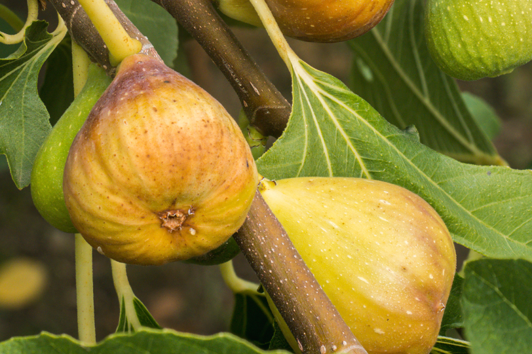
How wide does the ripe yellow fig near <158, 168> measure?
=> About 4.9 cm.
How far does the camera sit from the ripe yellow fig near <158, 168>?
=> It's 24.6 cm away.
